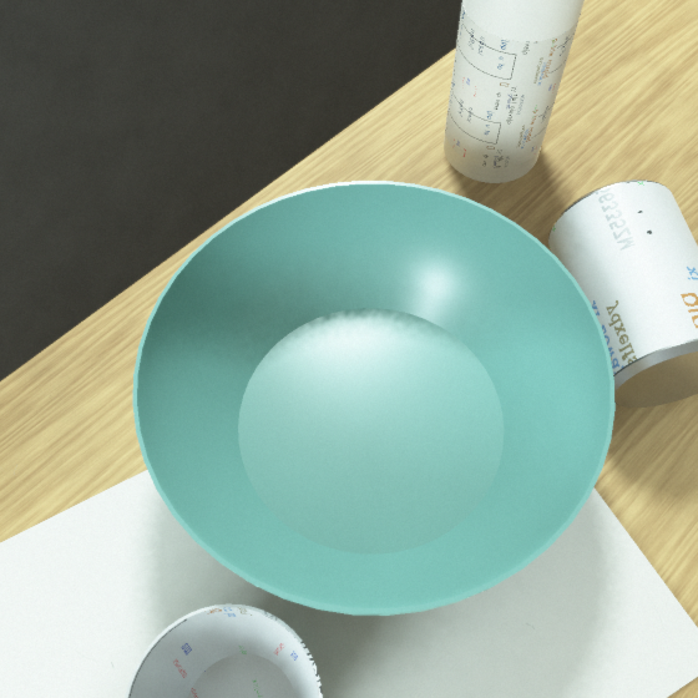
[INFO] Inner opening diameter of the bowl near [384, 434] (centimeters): 22.4
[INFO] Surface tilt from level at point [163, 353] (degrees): 72
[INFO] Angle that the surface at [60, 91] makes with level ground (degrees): 90
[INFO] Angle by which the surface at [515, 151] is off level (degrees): 90
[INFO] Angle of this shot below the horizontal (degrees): 61
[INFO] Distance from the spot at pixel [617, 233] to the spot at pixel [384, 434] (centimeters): 16.6
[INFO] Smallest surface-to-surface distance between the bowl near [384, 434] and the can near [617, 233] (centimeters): 1.7
